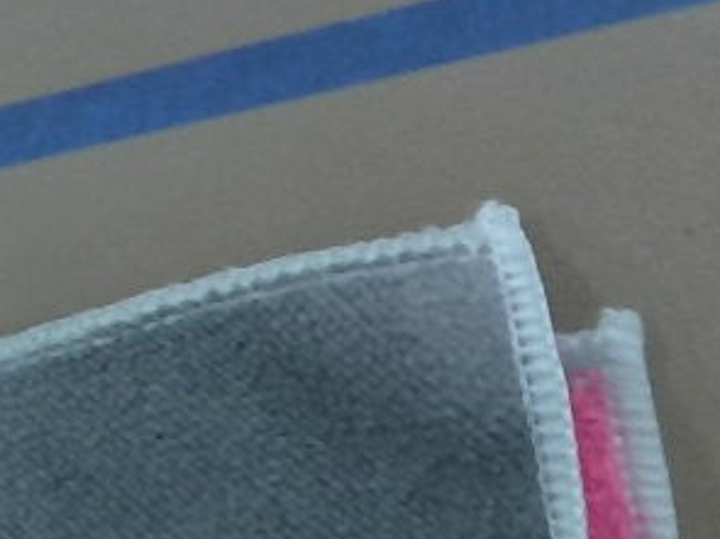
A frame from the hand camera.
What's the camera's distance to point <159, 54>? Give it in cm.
18.5 cm.

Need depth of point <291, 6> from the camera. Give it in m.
0.178 m.

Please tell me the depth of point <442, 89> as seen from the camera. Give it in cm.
17.0 cm.

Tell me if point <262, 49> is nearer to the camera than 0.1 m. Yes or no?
No.

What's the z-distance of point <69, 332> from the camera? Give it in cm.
18.2 cm.

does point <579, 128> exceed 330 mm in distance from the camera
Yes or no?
No.

